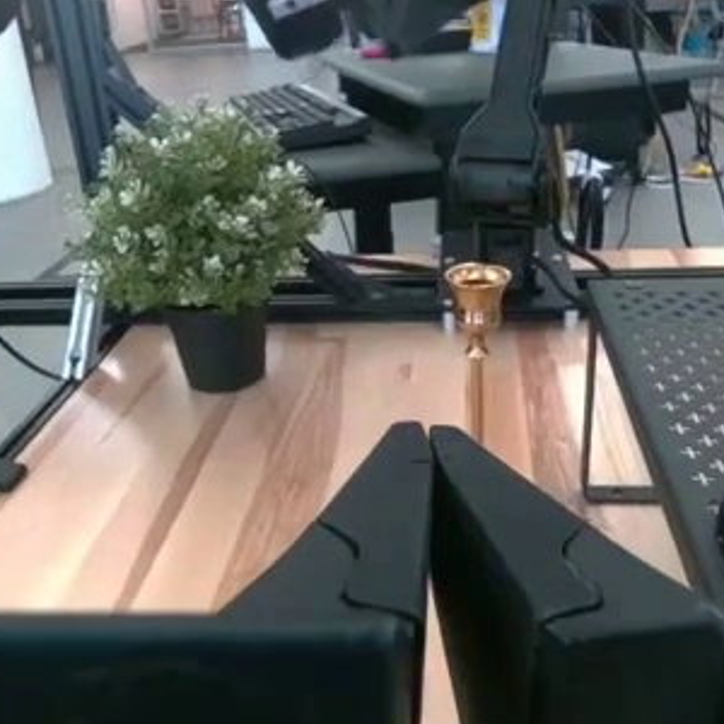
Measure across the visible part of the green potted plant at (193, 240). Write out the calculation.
Real span ≈ 14.5 cm
Edge pixels: (87, 200), (281, 274)
Apparent span = √((281 - 87)² + (274 - 200)²) = 208 px
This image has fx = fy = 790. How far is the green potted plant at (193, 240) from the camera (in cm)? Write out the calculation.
Distance = focal length · real span / apparent span = 790 · 14.5 / 208 = 55.1 cm
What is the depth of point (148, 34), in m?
4.608
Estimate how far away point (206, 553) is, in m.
0.463
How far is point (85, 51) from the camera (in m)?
0.678
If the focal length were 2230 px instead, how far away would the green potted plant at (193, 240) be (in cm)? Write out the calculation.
Distance = focal length · real span / apparent span = 2230 · 14.5 / 208 = 155.5 cm
